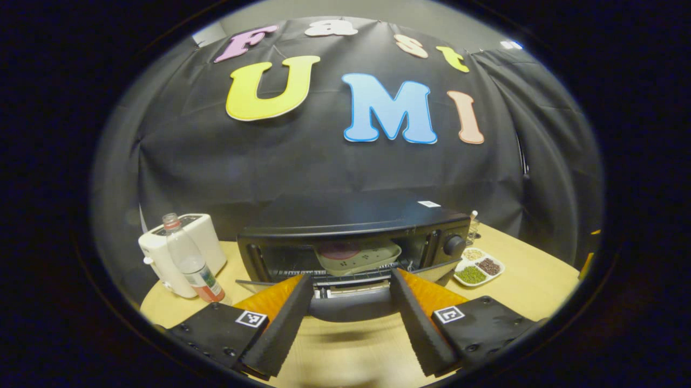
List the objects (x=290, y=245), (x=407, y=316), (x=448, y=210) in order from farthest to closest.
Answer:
(x=448, y=210) > (x=290, y=245) > (x=407, y=316)

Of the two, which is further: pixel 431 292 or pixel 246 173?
pixel 246 173

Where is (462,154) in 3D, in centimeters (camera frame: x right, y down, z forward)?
(51.2, -21.2, 61.1)

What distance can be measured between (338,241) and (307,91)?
0.553 m

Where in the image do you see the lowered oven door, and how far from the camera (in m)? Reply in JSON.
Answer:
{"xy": [351, 304], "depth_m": 0.128}

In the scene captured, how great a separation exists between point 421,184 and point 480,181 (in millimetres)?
375

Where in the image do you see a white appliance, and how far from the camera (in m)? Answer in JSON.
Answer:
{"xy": [208, 238], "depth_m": 0.329}

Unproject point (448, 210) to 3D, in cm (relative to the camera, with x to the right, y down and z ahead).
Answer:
(18.3, 2.7, 26.6)

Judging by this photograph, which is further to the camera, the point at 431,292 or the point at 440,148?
the point at 440,148

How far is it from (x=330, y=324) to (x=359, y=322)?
0.175 ft

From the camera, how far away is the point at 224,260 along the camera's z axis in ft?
1.245

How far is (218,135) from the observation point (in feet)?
1.416

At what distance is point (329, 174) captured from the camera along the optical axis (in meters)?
0.551

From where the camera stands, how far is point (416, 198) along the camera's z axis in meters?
0.362

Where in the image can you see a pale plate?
(359, 256)

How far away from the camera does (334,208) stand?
1.000 feet

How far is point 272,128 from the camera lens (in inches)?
18.74

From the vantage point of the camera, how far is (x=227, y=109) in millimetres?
416

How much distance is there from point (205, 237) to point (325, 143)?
1.555 feet

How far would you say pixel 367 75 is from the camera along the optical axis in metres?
0.498
